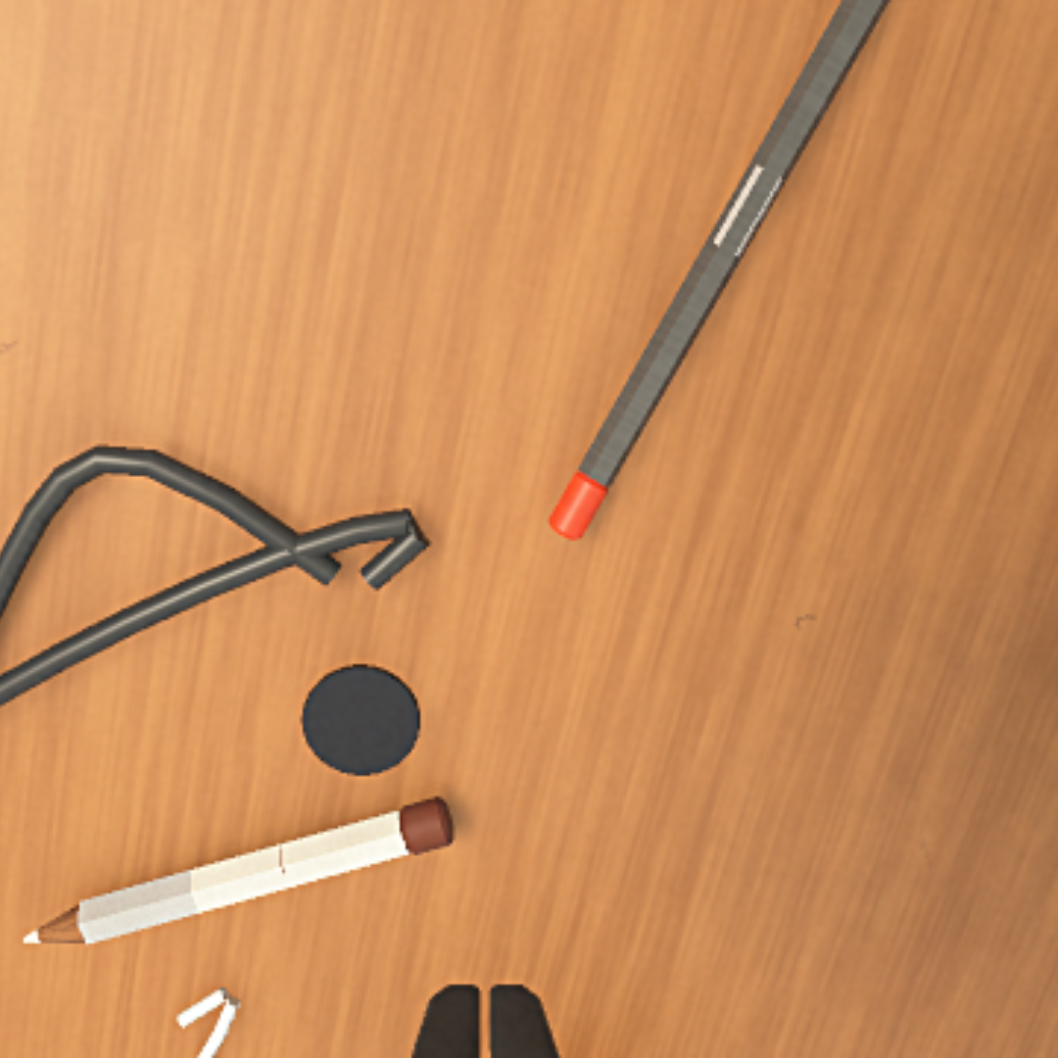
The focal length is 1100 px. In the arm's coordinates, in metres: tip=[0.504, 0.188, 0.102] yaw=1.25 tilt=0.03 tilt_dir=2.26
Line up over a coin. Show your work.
Coin: at (360, 721)
Going straight down, the gripper lands at: (471, 584)
Gap right in the image: about -0.023 m
Gap up in the image: about -0.029 m
Image right, in the arm's axes = (cos(yaw), sin(yaw)) = (cos(1.25), sin(1.25)) = (0.315, 0.949)
Image up, in the arm's axes = (-sin(yaw), cos(yaw)) = (-0.949, 0.315)
Move = gap right * image right + gap up * image up = -0.023 * (0.315, 0.949) + (-0.029) * (-0.949, 0.315) = (0.020, -0.031) m
New position = tip + move = (0.504, 0.188) + (0.020, -0.031) = (0.524, 0.157) m
Length of the move = sqrt(0.020^2 + (-0.031)^2) = 0.037 m
Lined up to begin with (within 0.02 m)? 0.037 >= 0.02, so no
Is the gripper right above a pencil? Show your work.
Pencil: at (254, 874)
Going straight down, the gripper lands at: (471, 584)
Gap right in the image: about -0.045 m
Gap up in the image: about -0.060 m
Image right, in the arm's axes = (cos(yaw), sin(yaw)) = (cos(1.25), sin(1.25)) = (0.315, 0.949)
Image up, in the arm's axes = (-sin(yaw), cos(yaw)) = (-0.949, 0.315)
Move = gap right * image right + gap up * image up = -0.045 * (0.315, 0.949) + (-0.060) * (-0.949, 0.315) = (0.043, -0.062) m
New position = tip + move = (0.504, 0.188) + (0.043, -0.062) = (0.547, 0.126) m
Length of the move = sqrt(0.043^2 + (-0.062)^2) = 0.075 m
Lined up (within 0.02 m)? 0.075 >= 0.02, so no
